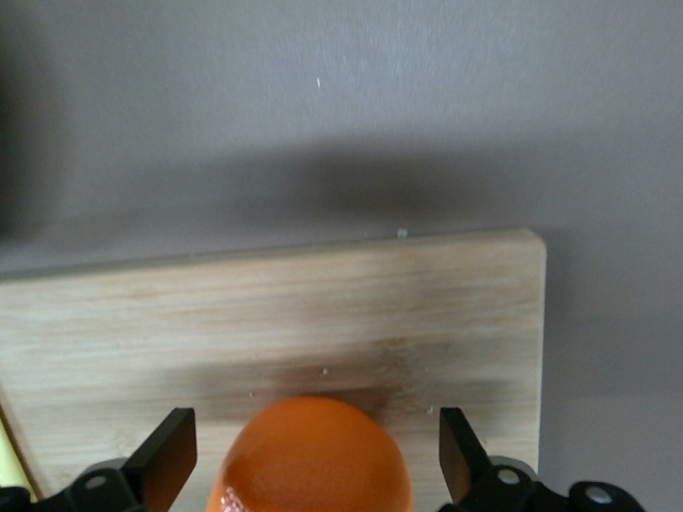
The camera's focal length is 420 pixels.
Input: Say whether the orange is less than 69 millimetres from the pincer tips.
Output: yes
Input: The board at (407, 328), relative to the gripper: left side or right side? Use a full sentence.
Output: The lateral correction needed for the board is to the right.
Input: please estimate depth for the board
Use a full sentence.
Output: In camera coordinates, the board has a depth of 156 millimetres.
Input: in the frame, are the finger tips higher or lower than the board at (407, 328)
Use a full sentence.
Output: The finger tips are lower in the frame.
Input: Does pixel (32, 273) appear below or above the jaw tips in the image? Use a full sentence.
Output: In the image, pixel (32, 273) is above the jaw tips.
